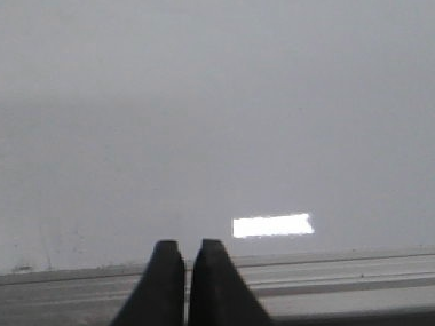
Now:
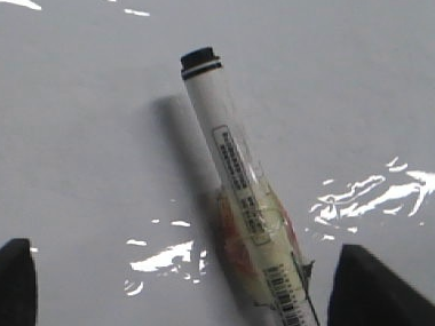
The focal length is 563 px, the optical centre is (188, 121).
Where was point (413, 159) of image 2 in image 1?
out of view
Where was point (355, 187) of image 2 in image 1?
out of view
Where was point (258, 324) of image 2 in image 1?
out of view
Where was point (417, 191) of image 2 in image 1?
out of view
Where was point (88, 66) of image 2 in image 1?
out of view
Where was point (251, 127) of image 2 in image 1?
out of view
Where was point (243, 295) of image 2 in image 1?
out of view
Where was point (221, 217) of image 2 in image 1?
out of view
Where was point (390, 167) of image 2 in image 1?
out of view
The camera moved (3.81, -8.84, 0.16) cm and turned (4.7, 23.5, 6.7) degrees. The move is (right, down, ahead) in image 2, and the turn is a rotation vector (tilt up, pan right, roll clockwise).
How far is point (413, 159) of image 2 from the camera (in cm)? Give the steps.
Match in image 1: out of view, so can't triangulate
Estimated depth: about 25.0 cm
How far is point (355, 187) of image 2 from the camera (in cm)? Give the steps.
Match in image 1: out of view, so can't triangulate
Estimated depth: about 23.5 cm
